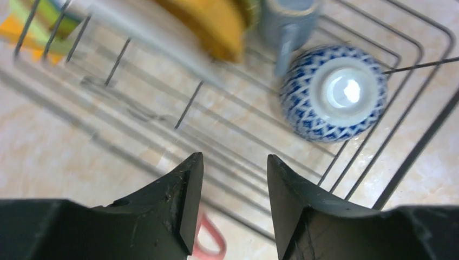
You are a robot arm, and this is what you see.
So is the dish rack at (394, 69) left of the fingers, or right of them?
right
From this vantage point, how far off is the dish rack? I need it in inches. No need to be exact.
11
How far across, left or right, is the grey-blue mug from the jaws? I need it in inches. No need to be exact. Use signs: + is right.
+2
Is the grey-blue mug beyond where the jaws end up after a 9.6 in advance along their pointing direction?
No
